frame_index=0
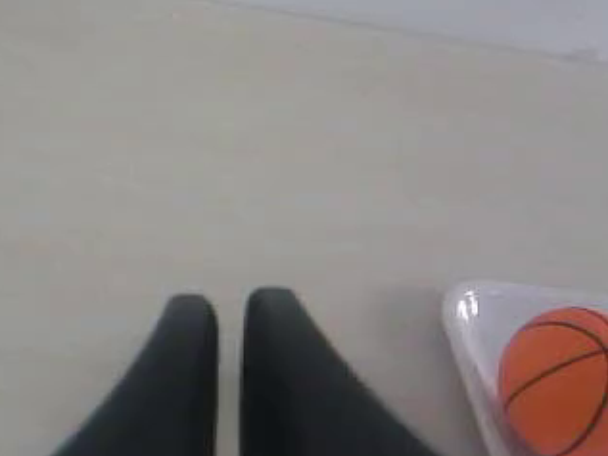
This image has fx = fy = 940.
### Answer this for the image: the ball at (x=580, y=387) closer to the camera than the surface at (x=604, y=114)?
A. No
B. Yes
B

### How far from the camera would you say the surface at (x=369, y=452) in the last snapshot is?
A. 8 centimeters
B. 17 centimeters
A

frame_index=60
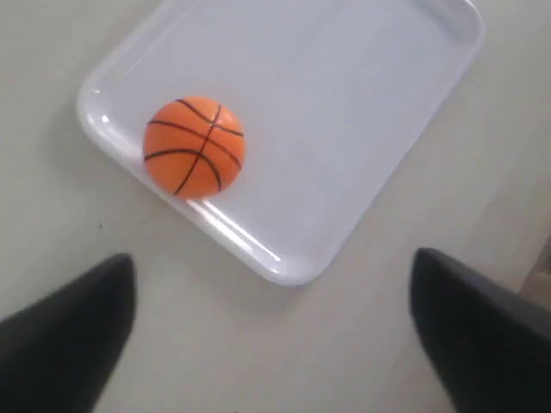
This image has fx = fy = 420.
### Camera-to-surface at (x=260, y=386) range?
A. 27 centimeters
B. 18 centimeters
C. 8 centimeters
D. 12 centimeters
A

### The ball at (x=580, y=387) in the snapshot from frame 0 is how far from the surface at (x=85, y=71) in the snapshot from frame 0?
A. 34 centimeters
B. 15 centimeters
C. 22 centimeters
A

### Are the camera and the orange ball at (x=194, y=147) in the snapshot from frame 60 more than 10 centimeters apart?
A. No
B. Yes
B

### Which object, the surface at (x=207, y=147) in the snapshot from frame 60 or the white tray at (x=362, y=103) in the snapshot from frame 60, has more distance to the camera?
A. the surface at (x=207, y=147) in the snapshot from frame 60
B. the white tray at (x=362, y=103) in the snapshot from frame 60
B

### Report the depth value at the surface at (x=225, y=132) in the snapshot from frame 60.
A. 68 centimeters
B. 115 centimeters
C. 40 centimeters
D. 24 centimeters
D

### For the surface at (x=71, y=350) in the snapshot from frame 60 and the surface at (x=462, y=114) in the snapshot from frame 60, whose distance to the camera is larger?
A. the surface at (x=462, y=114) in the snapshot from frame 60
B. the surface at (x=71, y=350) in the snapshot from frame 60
A

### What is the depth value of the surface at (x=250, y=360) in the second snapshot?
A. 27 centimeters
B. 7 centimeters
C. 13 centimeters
A

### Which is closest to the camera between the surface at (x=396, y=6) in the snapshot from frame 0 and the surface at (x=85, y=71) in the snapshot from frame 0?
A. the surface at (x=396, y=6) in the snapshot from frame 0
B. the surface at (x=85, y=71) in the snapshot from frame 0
B

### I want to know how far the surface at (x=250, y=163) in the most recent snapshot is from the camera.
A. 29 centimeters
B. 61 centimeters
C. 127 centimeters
A

